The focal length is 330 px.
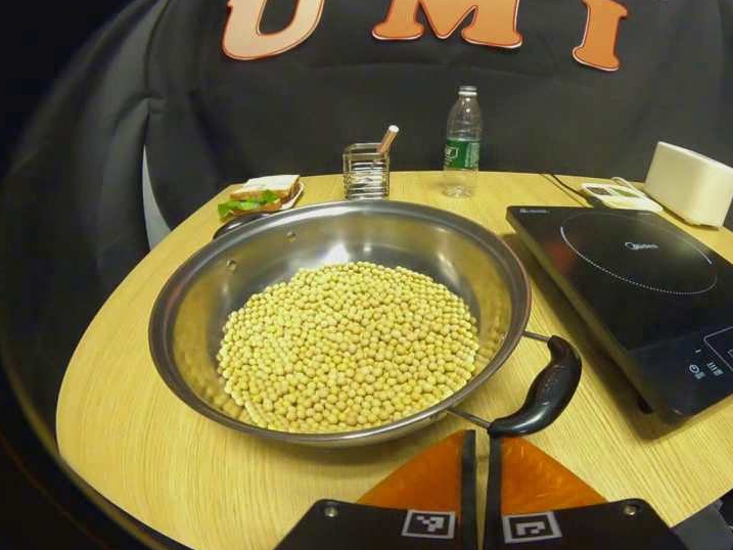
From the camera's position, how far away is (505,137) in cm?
72.1

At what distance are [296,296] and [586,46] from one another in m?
0.928

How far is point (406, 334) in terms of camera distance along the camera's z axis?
245mm

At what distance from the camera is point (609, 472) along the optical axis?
124 mm

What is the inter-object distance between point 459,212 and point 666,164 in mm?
492

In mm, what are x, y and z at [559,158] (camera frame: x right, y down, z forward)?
(507, -375, 732)

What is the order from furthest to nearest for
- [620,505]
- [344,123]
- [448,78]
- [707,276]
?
[344,123] → [448,78] → [707,276] → [620,505]

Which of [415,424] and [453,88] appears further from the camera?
[453,88]

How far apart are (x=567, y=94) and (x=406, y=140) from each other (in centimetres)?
45.4

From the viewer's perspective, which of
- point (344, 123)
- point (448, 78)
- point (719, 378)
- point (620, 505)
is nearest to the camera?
point (620, 505)

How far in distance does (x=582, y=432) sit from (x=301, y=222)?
32.7 cm

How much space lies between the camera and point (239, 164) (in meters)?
0.837

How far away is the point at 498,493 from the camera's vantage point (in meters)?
0.081

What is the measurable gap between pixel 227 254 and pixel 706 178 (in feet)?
2.499

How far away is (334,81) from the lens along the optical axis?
67.7cm

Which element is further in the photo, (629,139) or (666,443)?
(629,139)

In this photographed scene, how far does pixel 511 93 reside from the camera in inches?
25.22

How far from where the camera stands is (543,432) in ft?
0.546

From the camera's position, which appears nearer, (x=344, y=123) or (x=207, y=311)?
(x=207, y=311)

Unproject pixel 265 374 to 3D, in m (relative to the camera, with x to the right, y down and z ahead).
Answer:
(-0.079, 0.079, 0.223)

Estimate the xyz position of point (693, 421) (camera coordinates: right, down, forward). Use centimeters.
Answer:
(22.6, 13.3, 12.5)

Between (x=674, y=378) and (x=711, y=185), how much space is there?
550mm

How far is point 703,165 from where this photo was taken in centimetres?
32.2
